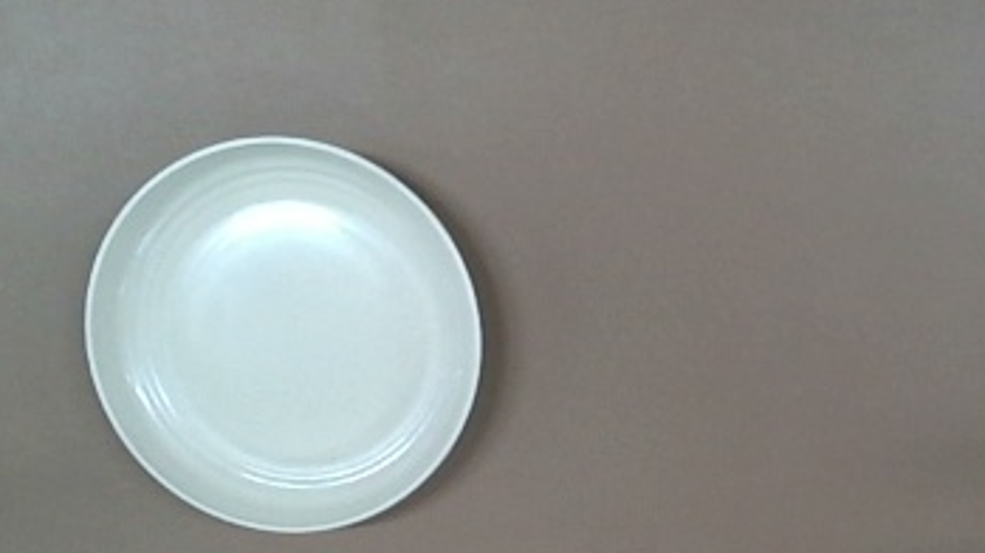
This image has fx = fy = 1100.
The real width of the beige plate is roughly 7.8 inches.
The picture puts the beige plate at a depth of 22.0 inches.
